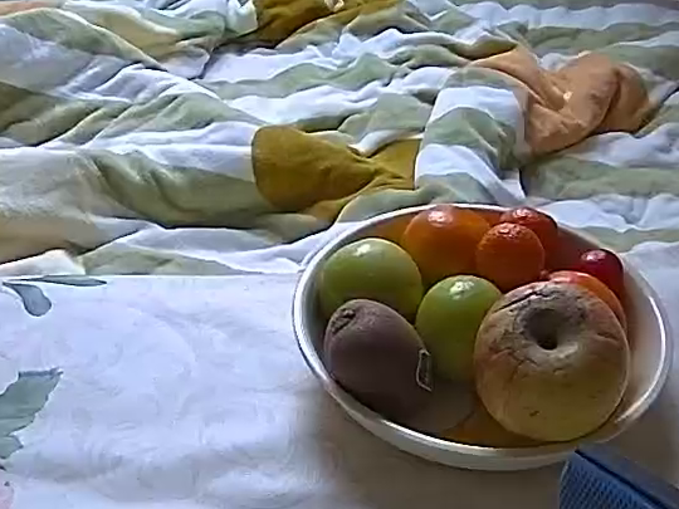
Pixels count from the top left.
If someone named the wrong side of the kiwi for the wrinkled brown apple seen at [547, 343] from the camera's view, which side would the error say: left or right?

left

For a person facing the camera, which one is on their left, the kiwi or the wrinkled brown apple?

the wrinkled brown apple

